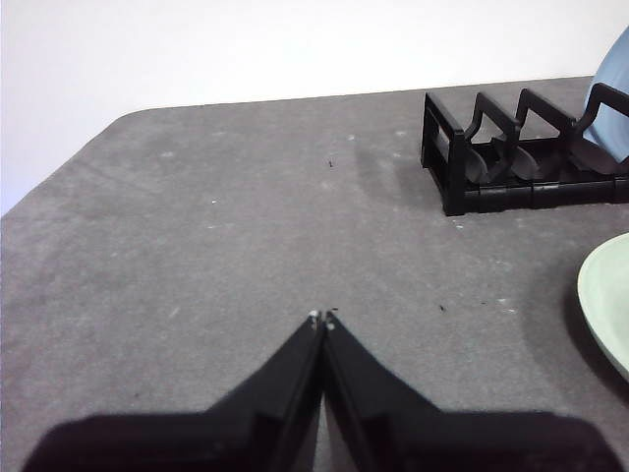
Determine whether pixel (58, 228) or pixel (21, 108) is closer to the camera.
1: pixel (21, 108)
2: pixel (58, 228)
2
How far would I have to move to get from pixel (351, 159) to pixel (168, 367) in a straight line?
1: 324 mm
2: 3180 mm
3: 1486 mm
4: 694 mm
1
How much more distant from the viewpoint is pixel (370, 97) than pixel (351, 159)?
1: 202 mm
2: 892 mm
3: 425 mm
1
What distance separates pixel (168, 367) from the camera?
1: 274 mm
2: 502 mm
1
